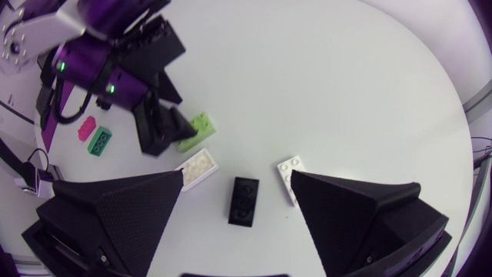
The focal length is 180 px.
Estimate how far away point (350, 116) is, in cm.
24.2
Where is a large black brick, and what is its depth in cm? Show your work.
Position in the image: (245, 201)
Endpoints: (231, 200), (255, 203)
Span in pixels = √((255 − 231)² + (203 − 200)²) = 24 px
Actual span ≈ 3.0 cm
Distance from the camera = focal length × actual span / span in pixels = 180 × 3.0 / 24 = 22.5 cm
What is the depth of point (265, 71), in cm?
29.2
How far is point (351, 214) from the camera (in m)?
0.052
